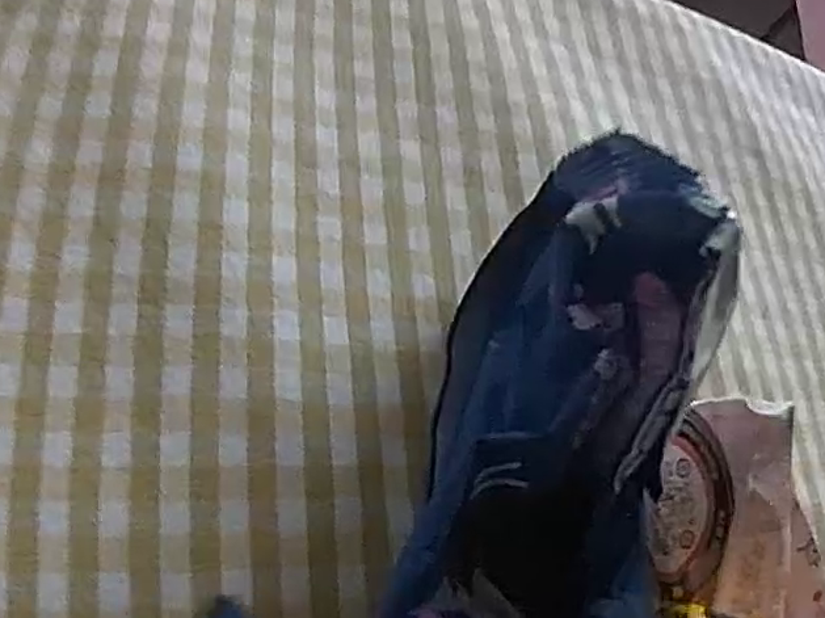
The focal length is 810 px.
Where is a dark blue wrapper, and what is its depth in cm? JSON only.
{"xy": [565, 440], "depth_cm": 12.3}
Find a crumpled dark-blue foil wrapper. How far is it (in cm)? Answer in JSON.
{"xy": [551, 505], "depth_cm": 12.7}
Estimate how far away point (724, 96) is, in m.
0.25
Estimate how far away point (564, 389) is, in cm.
12.0
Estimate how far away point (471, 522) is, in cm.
12.6
